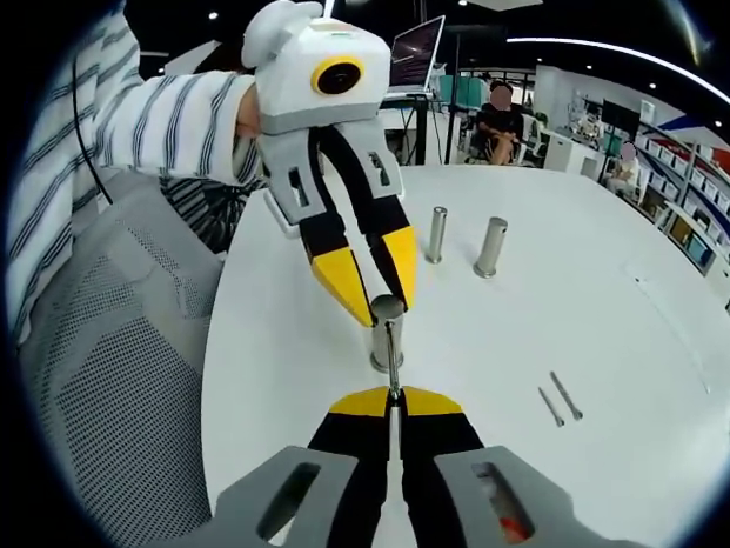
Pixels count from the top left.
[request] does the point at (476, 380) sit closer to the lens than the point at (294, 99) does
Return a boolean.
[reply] False
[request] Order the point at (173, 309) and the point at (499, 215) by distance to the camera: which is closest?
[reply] The point at (173, 309).
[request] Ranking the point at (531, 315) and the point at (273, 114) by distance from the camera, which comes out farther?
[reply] The point at (531, 315).
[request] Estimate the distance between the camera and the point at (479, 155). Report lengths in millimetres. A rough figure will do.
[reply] Approximately 1923 mm.
